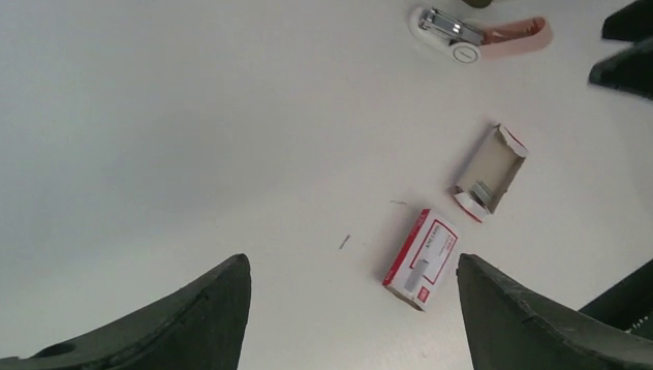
(1) Kindly provide the distance between the surface at (54, 257) and the surface at (109, 276).
Solution: About 3.2 centimeters.
(2) please estimate depth for the surface at (145, 321)
Solution: About 9.1 centimeters.
(3) Along the viewing direction, how far away is the surface at (25, 269)?
Solution: About 27.2 centimeters.
(4) How far is the surface at (645, 156) from where the picture was taken?
Solution: About 42.5 centimeters.
(5) Tell me how far it is between the surface at (140, 57) and the surface at (25, 269).
Solution: About 15.1 centimeters.
(6) How far back from the lens is the surface at (54, 257)?
Solution: About 27.6 centimeters.
